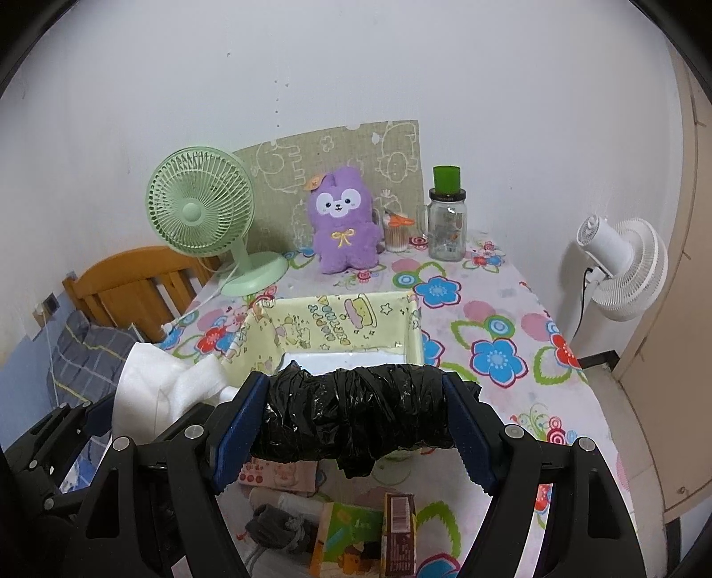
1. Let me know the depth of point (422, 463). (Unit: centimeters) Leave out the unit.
23.4
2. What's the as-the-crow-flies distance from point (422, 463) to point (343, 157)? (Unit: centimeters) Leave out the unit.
57.7
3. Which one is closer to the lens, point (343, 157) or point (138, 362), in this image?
point (138, 362)
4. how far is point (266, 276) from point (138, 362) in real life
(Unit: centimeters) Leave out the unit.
45.0
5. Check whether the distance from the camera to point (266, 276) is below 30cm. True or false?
False
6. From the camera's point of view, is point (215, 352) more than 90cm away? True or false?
False
